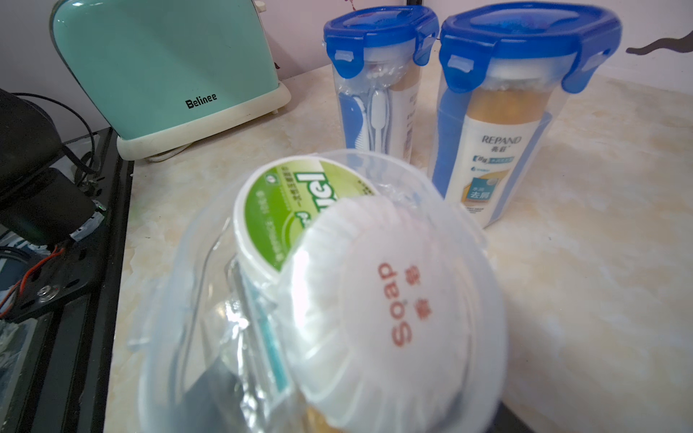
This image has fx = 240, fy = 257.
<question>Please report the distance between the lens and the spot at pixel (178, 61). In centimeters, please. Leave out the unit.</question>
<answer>33.2</answer>
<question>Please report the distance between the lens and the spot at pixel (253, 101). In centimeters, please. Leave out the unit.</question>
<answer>39.8</answer>
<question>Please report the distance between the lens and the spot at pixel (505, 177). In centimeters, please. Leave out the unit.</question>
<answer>18.1</answer>
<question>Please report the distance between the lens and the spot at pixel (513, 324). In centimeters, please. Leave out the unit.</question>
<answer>17.1</answer>
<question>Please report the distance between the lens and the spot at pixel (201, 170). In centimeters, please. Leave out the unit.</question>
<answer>34.7</answer>
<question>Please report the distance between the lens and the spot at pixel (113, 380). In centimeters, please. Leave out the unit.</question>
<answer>17.9</answer>
